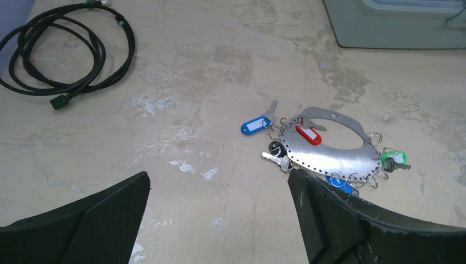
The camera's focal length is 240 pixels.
Is the green-tagged key seen at (397, 155)'s pixel column index in the image lower than the red tag seen at (308, 133)'s? Answer: no
Which side edge of the image is the red tag seen at (308, 133) not nearer to than the green-tagged key seen at (397, 155), left or right? Answer: right
